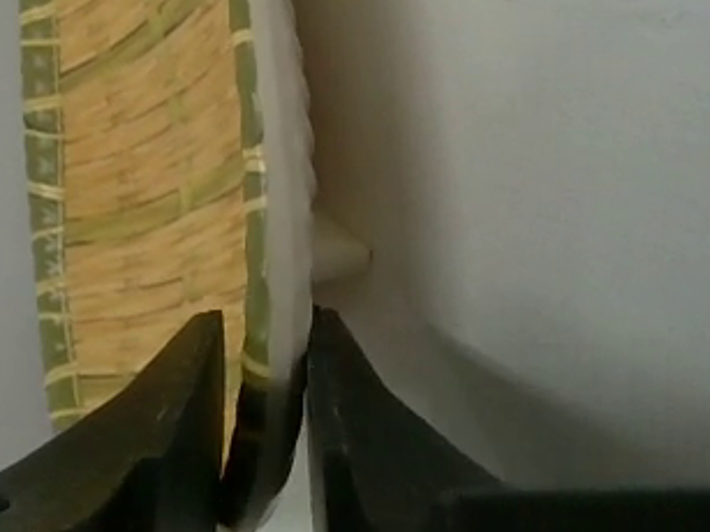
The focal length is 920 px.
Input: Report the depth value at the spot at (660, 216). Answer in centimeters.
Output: 10.2 cm from the camera.
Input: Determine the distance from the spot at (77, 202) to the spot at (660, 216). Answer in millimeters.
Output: Straight line: 164 mm.
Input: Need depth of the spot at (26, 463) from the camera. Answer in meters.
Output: I'd say 0.085 m.
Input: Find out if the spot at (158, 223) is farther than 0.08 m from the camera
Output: yep
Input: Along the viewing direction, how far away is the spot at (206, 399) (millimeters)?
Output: 113 mm.
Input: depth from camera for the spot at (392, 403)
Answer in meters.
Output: That's 0.102 m.
